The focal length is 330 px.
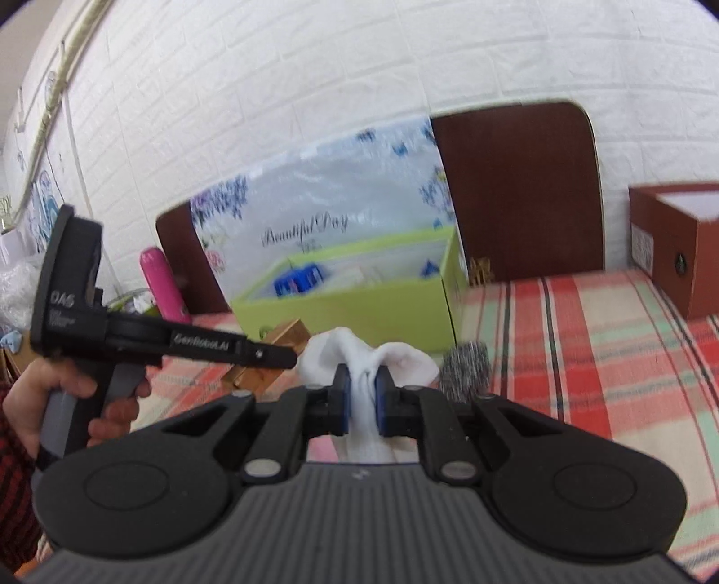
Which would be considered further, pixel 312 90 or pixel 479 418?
pixel 312 90

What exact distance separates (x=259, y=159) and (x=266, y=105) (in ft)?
0.32

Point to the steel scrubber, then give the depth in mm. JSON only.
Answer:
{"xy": [465, 366], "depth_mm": 269}

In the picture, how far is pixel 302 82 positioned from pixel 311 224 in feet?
0.76

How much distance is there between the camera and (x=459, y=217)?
433mm

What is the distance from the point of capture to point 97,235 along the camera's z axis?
0.15 metres

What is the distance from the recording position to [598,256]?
0.38m

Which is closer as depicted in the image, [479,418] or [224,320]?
[479,418]

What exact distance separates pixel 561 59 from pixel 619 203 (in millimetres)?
214

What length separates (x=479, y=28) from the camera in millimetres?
322

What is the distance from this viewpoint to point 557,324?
0.32 m

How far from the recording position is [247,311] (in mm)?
410

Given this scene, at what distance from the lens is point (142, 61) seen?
50.3 centimetres

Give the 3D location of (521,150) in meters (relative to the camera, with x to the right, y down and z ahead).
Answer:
(0.207, -0.179, 0.364)

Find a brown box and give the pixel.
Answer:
(683,252)

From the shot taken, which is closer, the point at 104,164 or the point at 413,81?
the point at 413,81

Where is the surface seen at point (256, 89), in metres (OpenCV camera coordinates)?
(-0.173, -0.338, 0.467)

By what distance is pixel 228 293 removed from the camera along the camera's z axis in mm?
655

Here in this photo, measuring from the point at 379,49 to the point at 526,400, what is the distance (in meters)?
0.47
